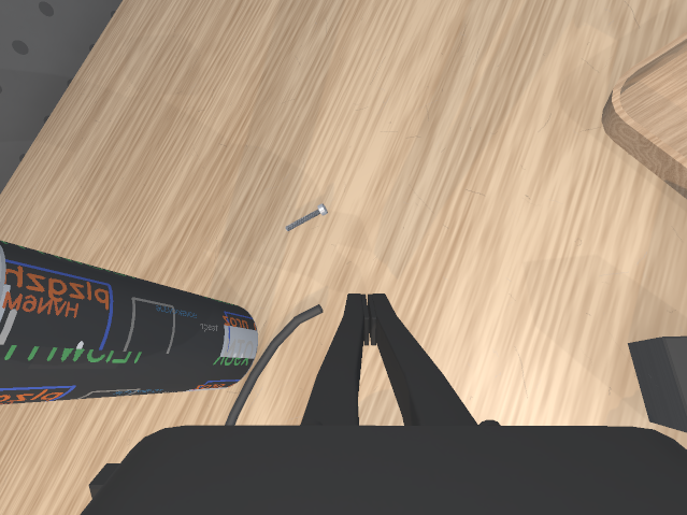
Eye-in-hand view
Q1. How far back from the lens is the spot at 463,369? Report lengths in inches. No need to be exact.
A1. Around 6 inches

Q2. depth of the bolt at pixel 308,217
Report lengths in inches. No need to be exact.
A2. Around 9 inches

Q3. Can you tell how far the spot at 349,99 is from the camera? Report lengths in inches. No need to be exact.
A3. Around 10 inches

